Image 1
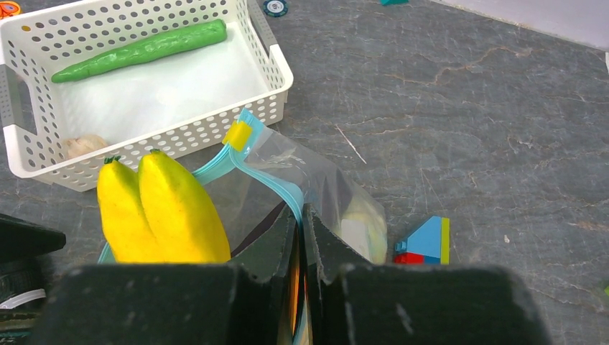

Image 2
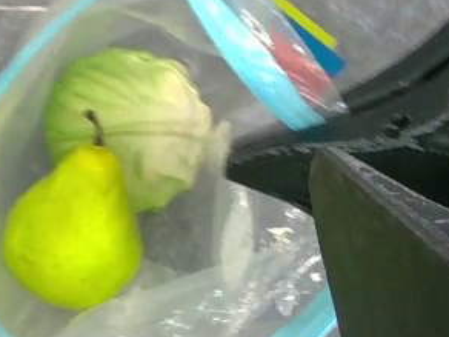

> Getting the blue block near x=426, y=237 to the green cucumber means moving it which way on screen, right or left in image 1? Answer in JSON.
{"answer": "left"}
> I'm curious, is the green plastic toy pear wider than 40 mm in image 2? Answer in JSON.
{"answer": true}
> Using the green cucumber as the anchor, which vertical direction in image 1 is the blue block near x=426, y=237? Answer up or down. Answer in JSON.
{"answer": "down"}
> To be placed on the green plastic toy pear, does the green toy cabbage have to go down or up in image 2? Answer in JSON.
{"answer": "down"}
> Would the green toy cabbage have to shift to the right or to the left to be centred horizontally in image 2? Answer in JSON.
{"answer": "right"}
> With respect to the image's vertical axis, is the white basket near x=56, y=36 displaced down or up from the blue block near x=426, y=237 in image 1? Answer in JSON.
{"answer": "up"}
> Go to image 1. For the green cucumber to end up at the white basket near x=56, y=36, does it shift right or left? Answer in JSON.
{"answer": "left"}
